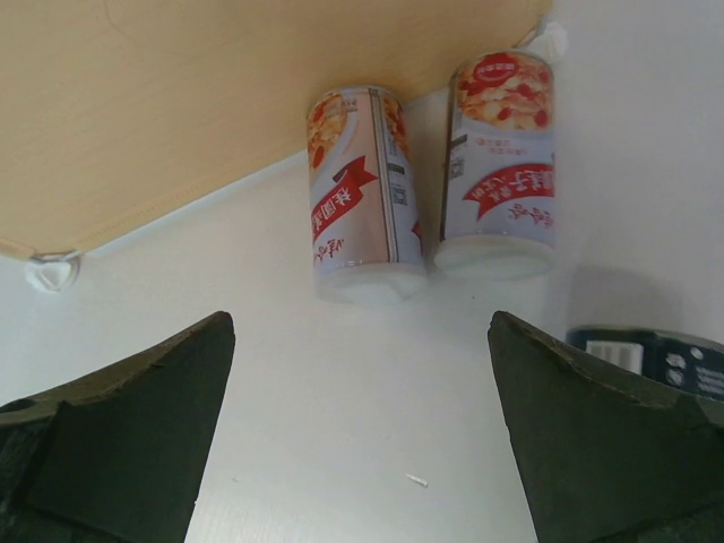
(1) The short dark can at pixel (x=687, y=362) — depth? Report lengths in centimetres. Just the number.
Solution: 18
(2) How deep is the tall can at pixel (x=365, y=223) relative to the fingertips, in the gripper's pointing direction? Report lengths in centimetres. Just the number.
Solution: 9
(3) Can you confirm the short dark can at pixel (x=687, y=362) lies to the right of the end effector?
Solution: Yes
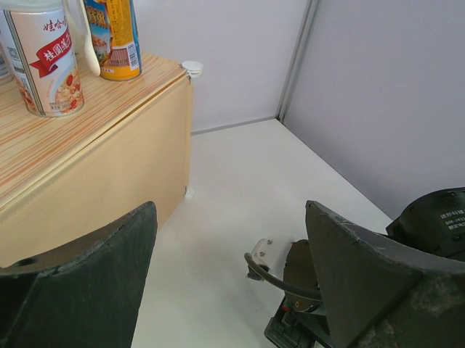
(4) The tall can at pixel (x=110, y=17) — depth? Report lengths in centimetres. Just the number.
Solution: 36
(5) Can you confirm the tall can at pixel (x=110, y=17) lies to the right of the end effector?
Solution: No
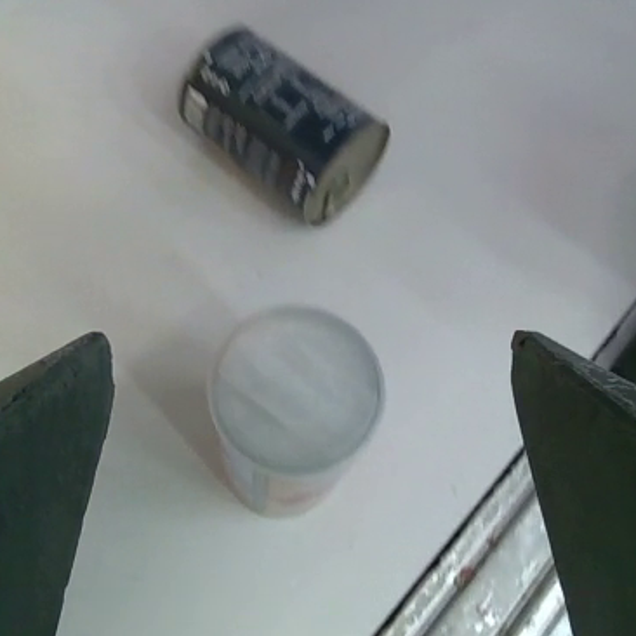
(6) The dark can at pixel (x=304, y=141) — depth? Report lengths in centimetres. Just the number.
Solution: 37
